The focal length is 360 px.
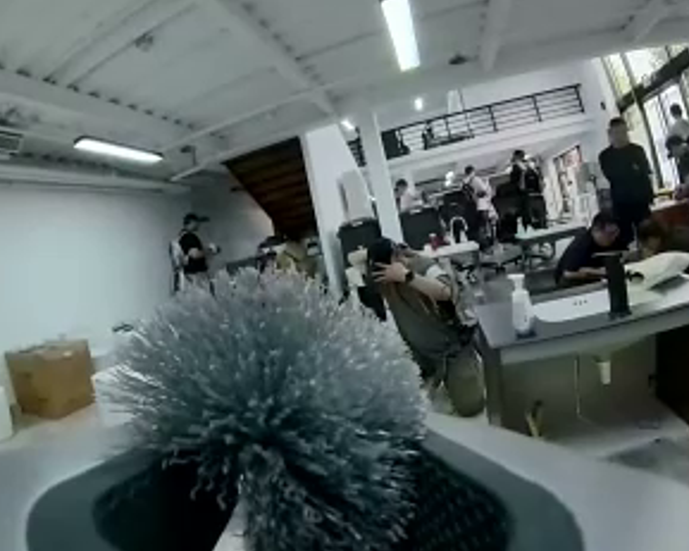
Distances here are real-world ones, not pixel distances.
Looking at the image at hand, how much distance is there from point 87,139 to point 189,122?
4.156 ft

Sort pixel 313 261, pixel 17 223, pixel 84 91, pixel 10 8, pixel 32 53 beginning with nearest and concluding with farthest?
pixel 10 8 → pixel 32 53 → pixel 84 91 → pixel 17 223 → pixel 313 261

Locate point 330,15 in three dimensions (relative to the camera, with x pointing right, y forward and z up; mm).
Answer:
(-76, 2390, 2029)

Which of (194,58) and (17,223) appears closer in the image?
(194,58)

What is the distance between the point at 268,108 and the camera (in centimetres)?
364.9

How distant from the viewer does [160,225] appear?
4.984 m

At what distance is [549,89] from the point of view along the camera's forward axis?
21.349 ft

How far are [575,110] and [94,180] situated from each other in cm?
874.1

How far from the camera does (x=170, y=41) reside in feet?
7.149

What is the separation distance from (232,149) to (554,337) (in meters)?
4.351

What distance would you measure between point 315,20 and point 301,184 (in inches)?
111.49

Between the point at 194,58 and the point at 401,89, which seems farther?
the point at 401,89

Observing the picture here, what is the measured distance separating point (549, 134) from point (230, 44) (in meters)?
6.804

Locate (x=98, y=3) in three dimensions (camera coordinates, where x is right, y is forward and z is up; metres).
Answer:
(-1.512, 1.548, 1.667)

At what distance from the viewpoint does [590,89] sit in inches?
246.14

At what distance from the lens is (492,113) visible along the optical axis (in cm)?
680.2

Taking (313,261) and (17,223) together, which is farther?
(313,261)

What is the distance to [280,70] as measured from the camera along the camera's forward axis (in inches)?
110.57

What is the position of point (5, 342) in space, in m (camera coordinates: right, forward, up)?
(-3.320, 2.709, -0.778)

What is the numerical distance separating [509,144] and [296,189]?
4.738m

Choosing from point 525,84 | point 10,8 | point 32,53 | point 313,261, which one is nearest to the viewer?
point 10,8

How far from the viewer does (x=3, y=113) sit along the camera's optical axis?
2.065m

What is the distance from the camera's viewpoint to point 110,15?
168.7cm
